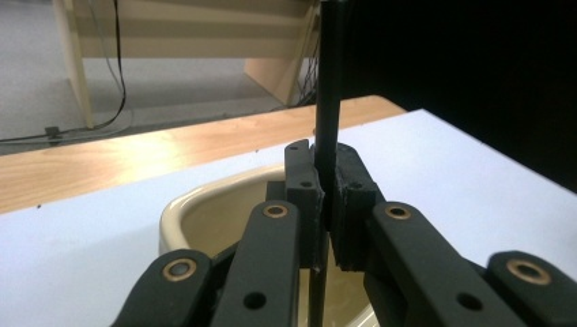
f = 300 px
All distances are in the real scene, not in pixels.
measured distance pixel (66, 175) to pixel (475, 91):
119 centimeters
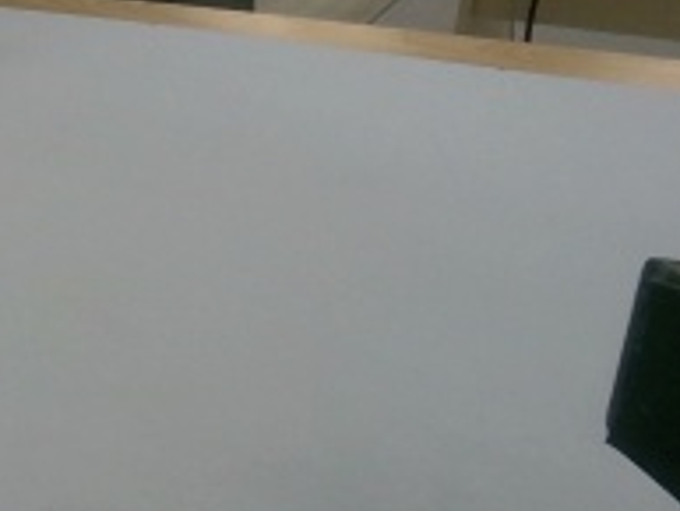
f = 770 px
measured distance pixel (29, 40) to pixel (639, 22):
133 centimeters
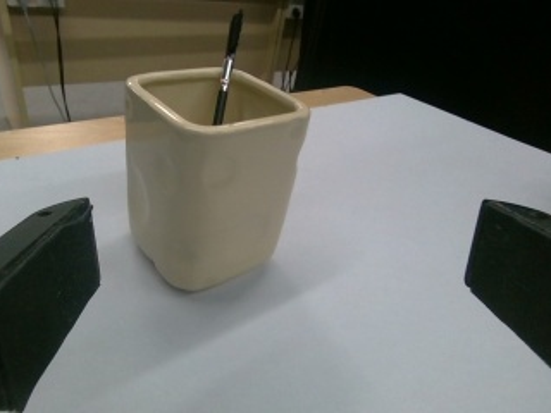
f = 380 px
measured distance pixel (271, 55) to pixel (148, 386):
197 centimeters
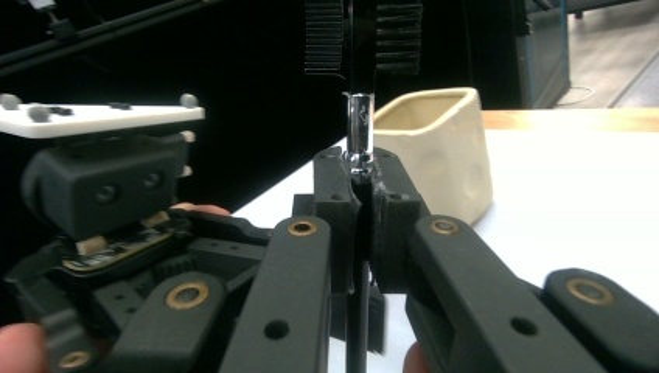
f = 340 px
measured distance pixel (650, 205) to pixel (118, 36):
105 centimeters
